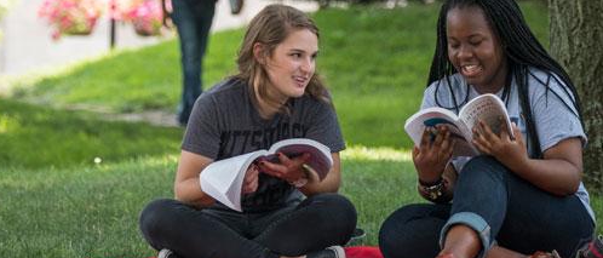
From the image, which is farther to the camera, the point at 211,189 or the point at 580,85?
the point at 580,85

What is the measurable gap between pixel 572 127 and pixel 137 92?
17.8 metres

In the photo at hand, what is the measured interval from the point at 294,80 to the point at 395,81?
1537cm

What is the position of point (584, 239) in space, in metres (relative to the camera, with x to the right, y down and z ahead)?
(0.90, 0.35, 7.58)

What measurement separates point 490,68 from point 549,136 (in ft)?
1.01

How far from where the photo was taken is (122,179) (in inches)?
516

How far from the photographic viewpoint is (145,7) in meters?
38.0

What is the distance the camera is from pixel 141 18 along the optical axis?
38.1m

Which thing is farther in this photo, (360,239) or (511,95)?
(360,239)

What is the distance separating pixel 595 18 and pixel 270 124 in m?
3.40

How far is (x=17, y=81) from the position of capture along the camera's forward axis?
103ft

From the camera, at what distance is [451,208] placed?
307 inches

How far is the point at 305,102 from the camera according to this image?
820cm

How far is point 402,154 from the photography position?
16273mm

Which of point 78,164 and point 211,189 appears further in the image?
point 78,164

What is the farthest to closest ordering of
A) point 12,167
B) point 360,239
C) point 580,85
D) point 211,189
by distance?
1. point 12,167
2. point 580,85
3. point 360,239
4. point 211,189

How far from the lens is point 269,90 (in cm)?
812

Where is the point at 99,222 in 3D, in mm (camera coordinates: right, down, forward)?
(-886, 410, 10450)

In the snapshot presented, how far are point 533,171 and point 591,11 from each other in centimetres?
411

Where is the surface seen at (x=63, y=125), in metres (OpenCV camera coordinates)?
(-1.78, -0.03, 17.81)

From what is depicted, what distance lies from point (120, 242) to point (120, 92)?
16506 mm

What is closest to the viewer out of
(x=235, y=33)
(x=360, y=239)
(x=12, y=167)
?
(x=360, y=239)

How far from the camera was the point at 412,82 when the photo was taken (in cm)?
2318
